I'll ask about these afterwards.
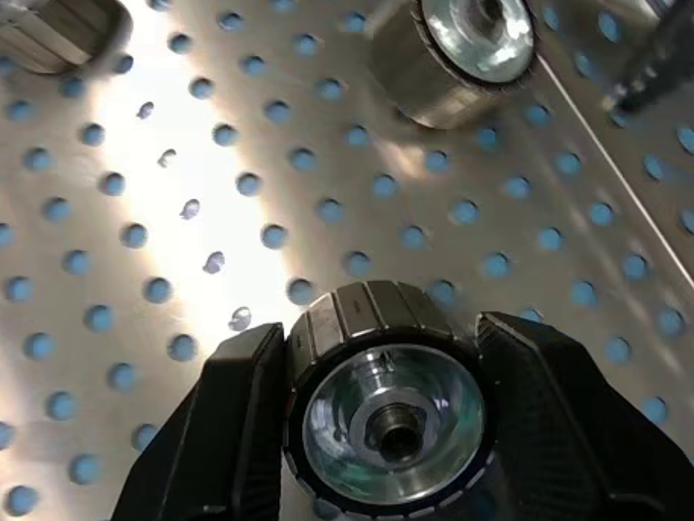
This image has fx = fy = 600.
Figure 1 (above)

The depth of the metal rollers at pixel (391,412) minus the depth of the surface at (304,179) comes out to -5.2 centimetres.
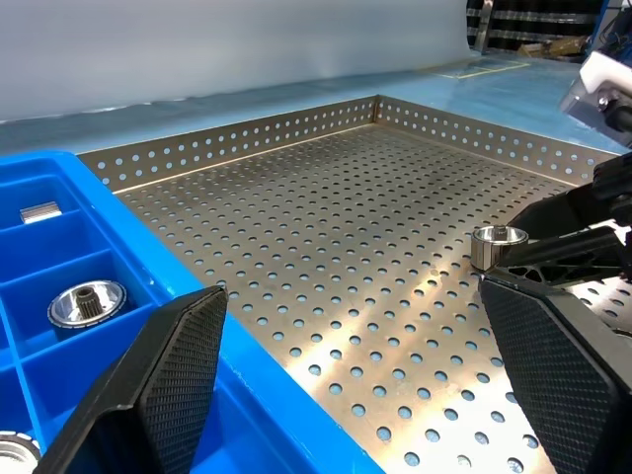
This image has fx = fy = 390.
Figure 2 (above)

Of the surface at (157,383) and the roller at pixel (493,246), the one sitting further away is the roller at pixel (493,246).
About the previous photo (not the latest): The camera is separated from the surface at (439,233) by 14.9 centimetres.
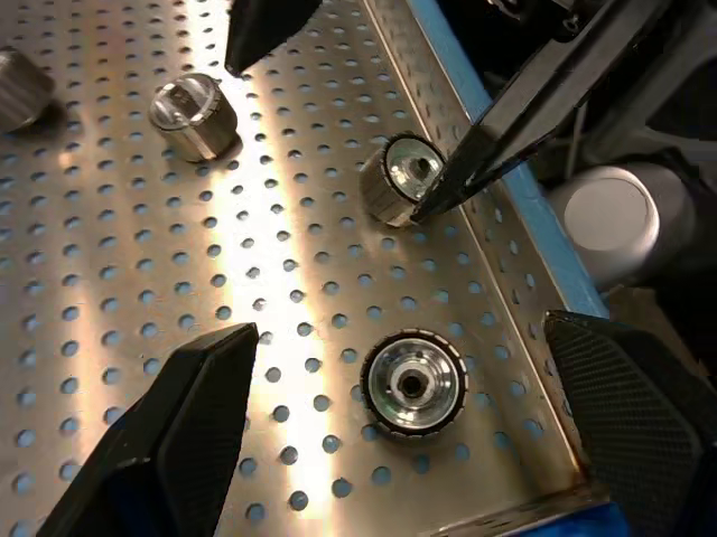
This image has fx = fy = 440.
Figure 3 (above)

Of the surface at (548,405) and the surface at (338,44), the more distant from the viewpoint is the surface at (338,44).
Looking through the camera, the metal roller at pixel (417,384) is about 17.7 centimetres away.
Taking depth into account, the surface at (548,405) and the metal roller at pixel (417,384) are 6.1 centimetres apart.
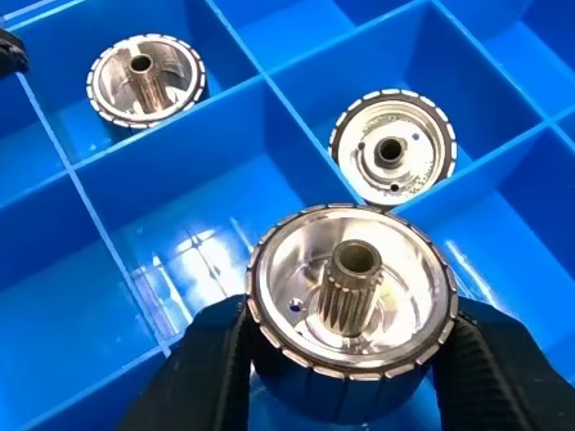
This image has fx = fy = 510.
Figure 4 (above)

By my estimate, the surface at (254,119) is 16.1 centimetres from the camera.
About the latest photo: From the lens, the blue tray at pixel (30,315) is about 15.3 centimetres away.
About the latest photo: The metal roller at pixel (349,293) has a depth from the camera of 8.2 centimetres.
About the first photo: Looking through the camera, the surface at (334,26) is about 16.3 centimetres away.
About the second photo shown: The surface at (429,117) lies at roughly 51.6 centimetres from the camera.
